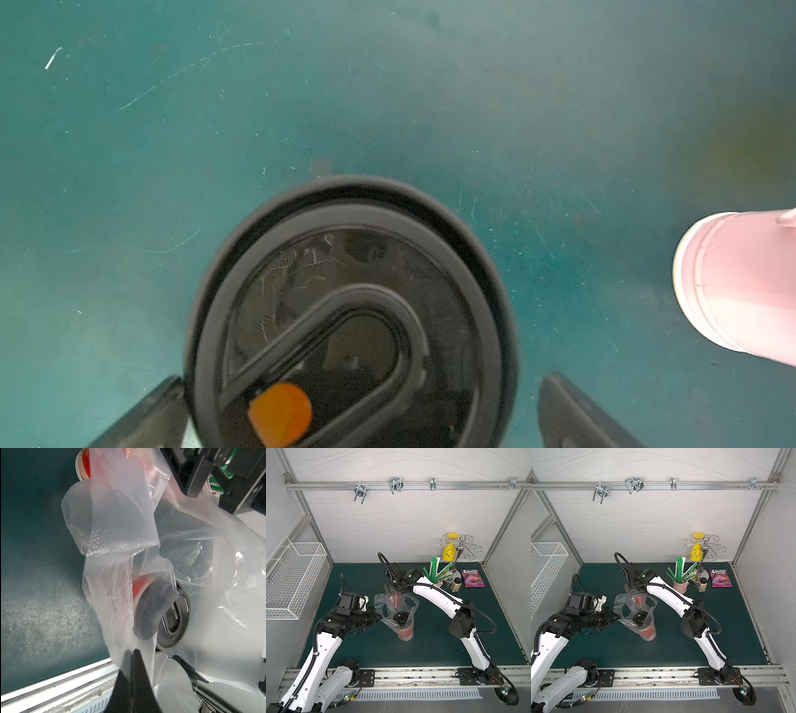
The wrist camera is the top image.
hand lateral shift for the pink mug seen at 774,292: 241 millimetres right.
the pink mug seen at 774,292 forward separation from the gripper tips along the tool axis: 99 millimetres.
